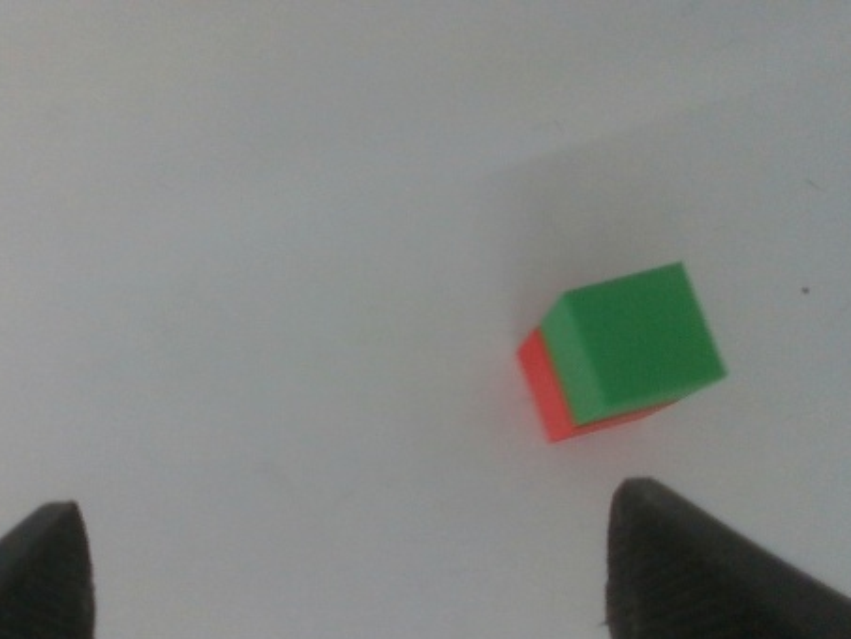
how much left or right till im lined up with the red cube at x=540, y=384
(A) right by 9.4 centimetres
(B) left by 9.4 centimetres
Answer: A
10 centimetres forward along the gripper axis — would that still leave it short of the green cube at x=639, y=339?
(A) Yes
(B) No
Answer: A
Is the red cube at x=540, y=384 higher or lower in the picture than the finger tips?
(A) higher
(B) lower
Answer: A
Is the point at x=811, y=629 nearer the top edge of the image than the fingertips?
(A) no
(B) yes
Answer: A
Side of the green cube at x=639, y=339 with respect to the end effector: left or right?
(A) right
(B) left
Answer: A
